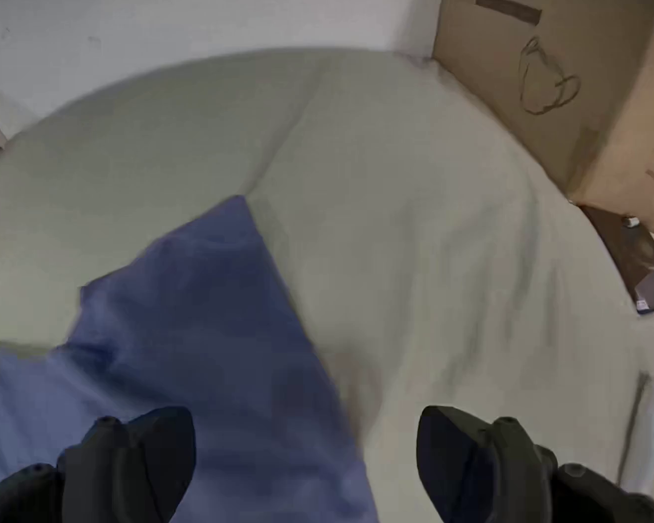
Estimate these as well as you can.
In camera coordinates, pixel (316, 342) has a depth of 153 millimetres.
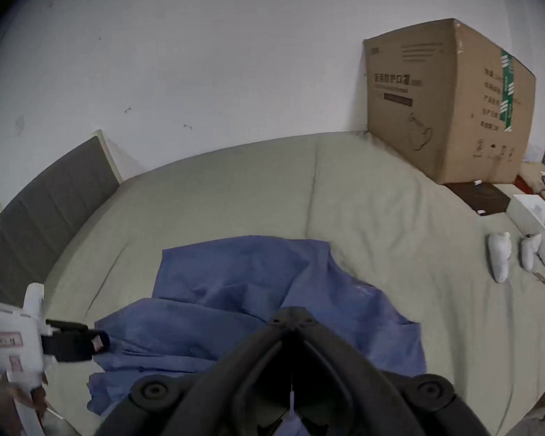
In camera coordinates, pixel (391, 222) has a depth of 351 millimetres.
